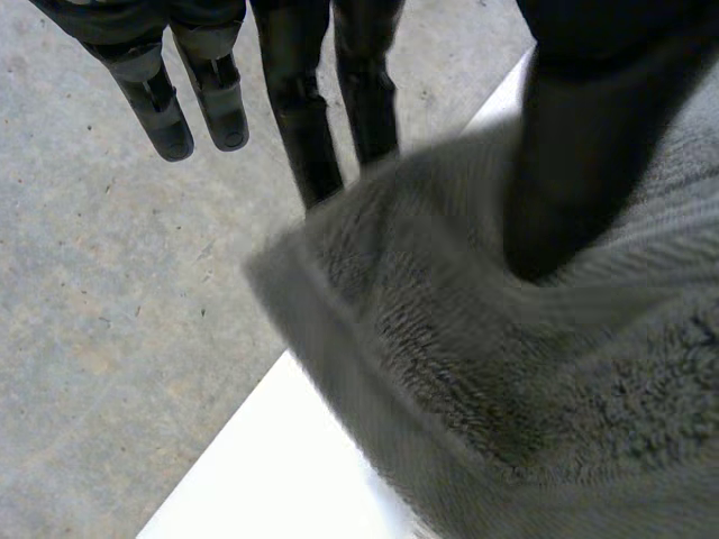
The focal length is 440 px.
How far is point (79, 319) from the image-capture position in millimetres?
446

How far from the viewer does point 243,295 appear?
50.8 centimetres

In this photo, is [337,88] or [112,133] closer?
[112,133]

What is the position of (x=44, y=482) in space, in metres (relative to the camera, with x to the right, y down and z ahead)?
(-0.307, 0.203, 0.424)

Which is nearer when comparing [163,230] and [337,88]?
[163,230]

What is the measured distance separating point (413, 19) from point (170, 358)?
561 mm

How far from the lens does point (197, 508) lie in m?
0.36

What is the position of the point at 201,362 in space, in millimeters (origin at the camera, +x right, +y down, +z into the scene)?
(-176, 98, 486)

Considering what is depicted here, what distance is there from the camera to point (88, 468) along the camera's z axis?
43.8cm

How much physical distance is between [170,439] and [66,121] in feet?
1.16

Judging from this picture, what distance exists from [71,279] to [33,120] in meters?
0.17

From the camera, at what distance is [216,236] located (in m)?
0.50

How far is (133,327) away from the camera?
46.4 centimetres

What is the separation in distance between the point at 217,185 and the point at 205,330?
0.17 metres

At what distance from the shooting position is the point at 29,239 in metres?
0.44

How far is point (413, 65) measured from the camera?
24.55 inches

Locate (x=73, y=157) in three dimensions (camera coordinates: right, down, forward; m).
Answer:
(-0.300, -0.121, 0.457)

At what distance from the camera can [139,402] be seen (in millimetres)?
460

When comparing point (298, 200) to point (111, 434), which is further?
point (298, 200)

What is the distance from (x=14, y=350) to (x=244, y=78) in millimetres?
384

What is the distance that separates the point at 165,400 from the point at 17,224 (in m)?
0.23
